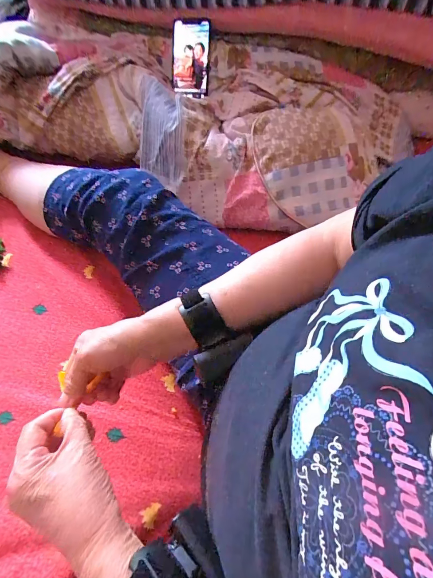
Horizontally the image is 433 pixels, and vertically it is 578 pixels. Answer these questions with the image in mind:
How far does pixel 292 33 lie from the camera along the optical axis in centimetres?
51.9

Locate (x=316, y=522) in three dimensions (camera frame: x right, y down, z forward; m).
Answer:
(0.050, 0.116, 0.156)

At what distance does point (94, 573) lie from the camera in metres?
0.219

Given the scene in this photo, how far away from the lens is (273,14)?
0.490 metres

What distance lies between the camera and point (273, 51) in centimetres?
54.9

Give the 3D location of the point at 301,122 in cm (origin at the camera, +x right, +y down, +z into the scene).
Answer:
(13.1, -25.6, 48.4)

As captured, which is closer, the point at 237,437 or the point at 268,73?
the point at 237,437

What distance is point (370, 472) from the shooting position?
0.138 meters

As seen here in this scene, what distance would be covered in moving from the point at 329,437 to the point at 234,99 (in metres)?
0.567

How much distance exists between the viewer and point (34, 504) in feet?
0.778

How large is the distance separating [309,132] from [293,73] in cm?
15.0

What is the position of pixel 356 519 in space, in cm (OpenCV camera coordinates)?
(6.0, 9.9, 13.5)

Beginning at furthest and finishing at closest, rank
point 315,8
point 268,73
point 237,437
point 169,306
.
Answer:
point 268,73, point 315,8, point 169,306, point 237,437

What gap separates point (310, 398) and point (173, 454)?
0.978ft

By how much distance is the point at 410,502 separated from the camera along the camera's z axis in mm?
122

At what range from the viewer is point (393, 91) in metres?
0.588

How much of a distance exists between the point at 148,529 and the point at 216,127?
59.3 centimetres

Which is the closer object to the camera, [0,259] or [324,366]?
[324,366]

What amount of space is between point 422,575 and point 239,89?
25.91 inches

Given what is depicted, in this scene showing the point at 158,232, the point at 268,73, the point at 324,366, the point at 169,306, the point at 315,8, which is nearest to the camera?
the point at 324,366

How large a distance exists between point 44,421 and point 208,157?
0.433 m

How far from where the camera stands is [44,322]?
0.494 meters

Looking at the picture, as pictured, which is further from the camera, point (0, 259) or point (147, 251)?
point (0, 259)
